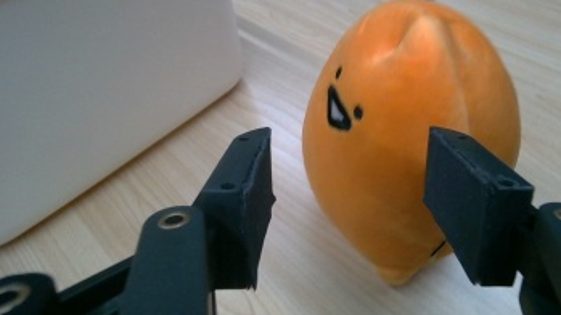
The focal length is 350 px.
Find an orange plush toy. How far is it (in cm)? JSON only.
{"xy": [413, 76], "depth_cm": 13.2}
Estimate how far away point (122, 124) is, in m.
0.247
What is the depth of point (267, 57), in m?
0.362
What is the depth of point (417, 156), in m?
0.126
